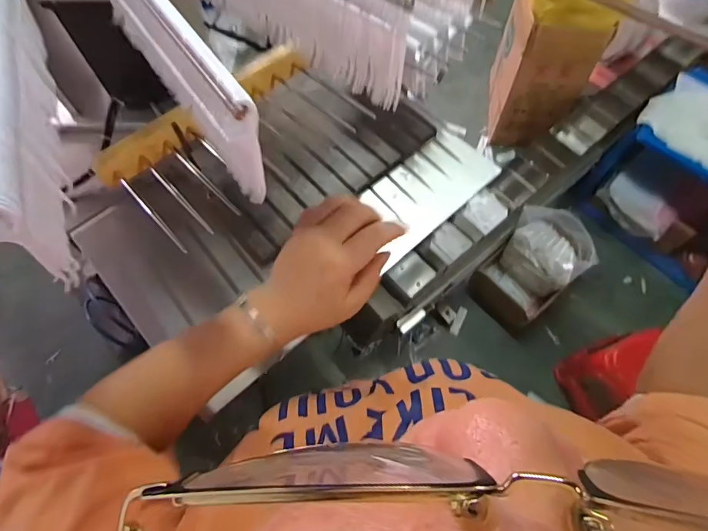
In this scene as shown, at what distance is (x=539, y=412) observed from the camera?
12.21 inches

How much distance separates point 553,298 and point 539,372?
0.271m

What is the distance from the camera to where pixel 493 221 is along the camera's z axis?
4.192ft

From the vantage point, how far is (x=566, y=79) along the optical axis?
5.032 feet

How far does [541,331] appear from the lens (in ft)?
4.948

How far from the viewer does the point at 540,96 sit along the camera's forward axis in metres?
1.641

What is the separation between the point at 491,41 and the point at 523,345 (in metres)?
1.347

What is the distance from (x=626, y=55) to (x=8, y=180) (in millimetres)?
2423

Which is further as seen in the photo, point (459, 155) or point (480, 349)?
point (480, 349)

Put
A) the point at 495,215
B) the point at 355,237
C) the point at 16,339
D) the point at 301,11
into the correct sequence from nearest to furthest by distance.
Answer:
the point at 301,11 < the point at 355,237 < the point at 495,215 < the point at 16,339

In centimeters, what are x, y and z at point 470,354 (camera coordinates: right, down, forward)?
(41.1, 31.3, 151.1)

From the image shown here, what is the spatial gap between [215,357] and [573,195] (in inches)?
65.31

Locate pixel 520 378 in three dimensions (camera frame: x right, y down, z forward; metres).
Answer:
(0.579, 0.392, 1.489)

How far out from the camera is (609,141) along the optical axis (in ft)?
4.669

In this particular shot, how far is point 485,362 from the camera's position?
1.514 metres

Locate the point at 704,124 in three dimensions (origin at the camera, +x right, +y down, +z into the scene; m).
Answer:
(1.118, -0.450, 1.367)

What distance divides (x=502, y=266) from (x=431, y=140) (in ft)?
3.562

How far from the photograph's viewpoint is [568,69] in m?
1.479

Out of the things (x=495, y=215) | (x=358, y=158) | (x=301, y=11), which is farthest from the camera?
(x=495, y=215)

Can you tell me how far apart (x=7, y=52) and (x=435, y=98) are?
6.958 ft

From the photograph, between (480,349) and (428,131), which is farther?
(480,349)

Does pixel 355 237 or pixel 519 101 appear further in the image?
pixel 519 101

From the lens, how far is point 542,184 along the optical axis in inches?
55.71
